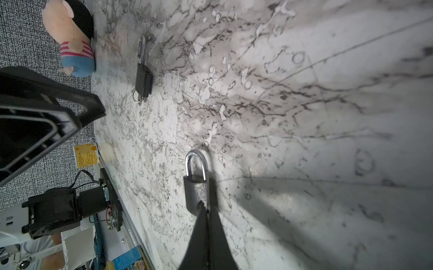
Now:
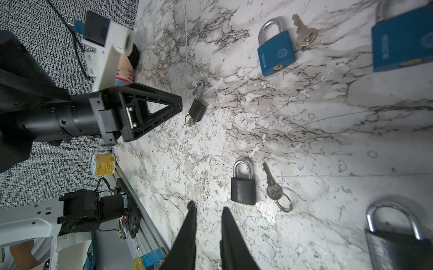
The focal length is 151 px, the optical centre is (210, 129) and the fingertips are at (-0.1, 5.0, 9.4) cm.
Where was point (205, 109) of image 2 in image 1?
[153, 78]
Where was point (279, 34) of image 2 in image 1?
out of view
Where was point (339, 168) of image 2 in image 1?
[358, 167]
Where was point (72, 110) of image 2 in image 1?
out of view
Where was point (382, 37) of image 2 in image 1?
out of view
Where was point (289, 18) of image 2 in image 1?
out of view
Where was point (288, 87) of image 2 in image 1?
[253, 6]
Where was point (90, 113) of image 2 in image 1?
out of view
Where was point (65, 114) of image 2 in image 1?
out of view
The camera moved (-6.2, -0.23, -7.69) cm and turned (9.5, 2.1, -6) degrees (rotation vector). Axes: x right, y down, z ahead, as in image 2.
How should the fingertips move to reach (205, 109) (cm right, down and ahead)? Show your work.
In image 1: (153, 78)
Lens distortion: small
Without the rotation = (153, 78) rotated by (-9.5, -2.1, 6) degrees = (153, 98)
Disparity in x = 153 - 205 = -52 px
Pixels from centre = 153 - 210 = -57 px
Depth = (focal length * move right - pixels from centre * move ahead) / disparity = (151 * (-6.2) - (-57) * (-7.69)) / (-52) = (-936.2 - 438.33) / (-52) = -1374.53 / (-52) = 26.4 cm
Right of the camera: about -0.8 cm
Down from the camera: about -3.2 cm
From the fingertips = (right, down, depth) - fingertips = (-0.8, -3.2, 26.4) - (-0.1, 5.0, 9.4) = (-0.7, -8.2, 17.0) cm
Between the fingers? no
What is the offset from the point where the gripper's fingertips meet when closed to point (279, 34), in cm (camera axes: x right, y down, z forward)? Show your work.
In image 1: out of view, so can't triangulate
Depth by eye: about 17.3 cm
Right of the camera: about 7.9 cm
Down from the camera: about -10.2 cm
From the fingertips = (right, down, depth) - fingertips = (7.9, -10.2, 17.3) - (-0.1, 5.0, 9.4) = (8.0, -15.2, 7.9) cm
Between the fingers? no
